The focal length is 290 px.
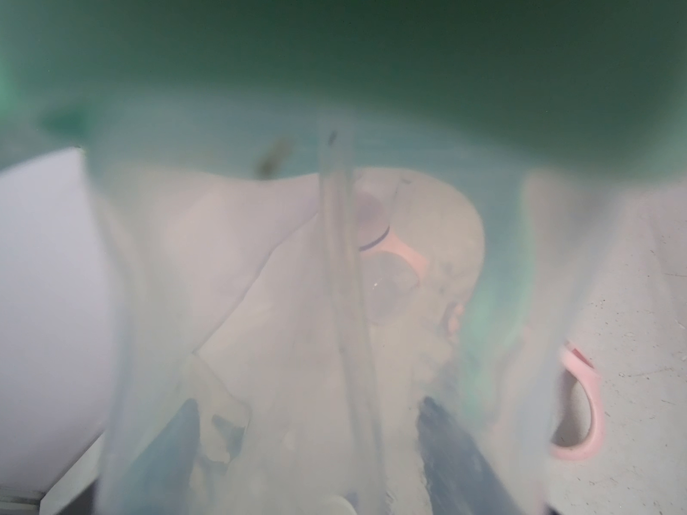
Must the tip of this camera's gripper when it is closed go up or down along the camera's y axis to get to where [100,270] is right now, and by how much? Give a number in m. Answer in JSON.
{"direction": "up", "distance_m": 0.031}

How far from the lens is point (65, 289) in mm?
383

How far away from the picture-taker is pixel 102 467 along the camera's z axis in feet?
0.19

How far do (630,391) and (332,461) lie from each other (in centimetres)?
30.6

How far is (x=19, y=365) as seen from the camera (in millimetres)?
376

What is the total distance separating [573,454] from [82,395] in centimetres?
65.7

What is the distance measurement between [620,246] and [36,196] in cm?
68.0

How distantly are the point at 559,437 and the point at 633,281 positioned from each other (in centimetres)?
15.8

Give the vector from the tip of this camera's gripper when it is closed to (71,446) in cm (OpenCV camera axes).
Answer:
(-47.0, 26.6, 36.6)

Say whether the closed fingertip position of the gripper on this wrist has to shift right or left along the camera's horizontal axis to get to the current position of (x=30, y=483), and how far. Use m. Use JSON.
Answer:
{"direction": "left", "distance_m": 0.524}

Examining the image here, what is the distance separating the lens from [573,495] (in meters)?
0.24

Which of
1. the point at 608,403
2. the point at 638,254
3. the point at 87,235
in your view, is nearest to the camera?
the point at 608,403

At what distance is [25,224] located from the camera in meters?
0.33

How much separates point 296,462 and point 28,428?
54.6 centimetres

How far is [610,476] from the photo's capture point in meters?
0.24

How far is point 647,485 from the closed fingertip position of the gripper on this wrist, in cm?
27.8

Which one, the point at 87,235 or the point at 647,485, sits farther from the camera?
the point at 87,235

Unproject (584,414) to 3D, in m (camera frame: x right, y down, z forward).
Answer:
(0.195, 0.120, 0.264)

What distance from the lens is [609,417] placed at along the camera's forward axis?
0.26m

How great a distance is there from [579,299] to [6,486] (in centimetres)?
84.9

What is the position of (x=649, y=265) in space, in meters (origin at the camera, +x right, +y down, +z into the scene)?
(0.286, 0.006, 0.311)

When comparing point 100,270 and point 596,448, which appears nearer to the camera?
point 596,448

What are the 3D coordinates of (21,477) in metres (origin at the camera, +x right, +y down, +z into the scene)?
(-0.538, 0.345, 0.425)

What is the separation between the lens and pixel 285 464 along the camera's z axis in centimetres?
6.6

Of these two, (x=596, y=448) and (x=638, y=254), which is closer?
(x=596, y=448)

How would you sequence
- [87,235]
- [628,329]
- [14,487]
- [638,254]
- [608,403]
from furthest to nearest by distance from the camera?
[14,487], [87,235], [638,254], [628,329], [608,403]

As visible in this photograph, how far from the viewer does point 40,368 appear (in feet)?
1.29
